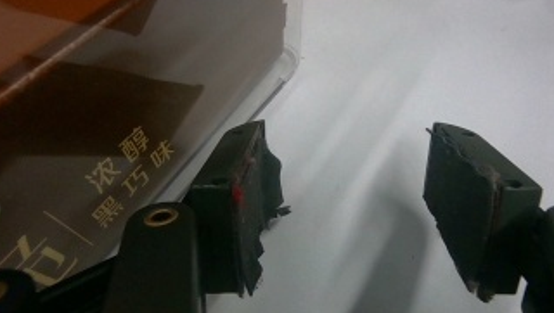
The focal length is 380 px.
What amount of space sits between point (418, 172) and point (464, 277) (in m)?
0.048

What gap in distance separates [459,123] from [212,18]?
0.091 metres

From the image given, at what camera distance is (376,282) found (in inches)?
4.02

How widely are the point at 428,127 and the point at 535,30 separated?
0.250ft

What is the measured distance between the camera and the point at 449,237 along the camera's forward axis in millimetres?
81

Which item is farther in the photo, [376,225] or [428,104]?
[428,104]

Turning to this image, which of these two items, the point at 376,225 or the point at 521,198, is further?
the point at 376,225

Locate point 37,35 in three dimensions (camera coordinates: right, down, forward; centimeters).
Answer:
(-3.3, -1.7, 5.5)

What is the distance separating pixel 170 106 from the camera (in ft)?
0.294

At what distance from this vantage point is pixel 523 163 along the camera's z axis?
11.8cm

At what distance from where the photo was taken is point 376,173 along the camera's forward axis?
0.118 m

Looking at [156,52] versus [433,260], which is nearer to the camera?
[156,52]

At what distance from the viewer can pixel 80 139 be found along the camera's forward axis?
0.232 feet

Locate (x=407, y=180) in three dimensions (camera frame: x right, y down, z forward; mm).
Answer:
(42, 8, 117)

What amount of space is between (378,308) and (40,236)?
3.10 inches

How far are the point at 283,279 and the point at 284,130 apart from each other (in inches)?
1.89

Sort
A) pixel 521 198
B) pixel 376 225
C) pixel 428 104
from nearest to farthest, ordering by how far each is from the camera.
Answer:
pixel 521 198, pixel 376 225, pixel 428 104

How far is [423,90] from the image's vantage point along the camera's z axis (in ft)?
0.439

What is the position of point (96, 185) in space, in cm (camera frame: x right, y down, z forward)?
(-3.6, 0.6, 8.0)

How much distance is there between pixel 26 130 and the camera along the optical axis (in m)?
0.061

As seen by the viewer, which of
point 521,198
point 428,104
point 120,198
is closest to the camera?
point 521,198

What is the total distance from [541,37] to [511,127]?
5.4 centimetres

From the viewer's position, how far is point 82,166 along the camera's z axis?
0.242 feet
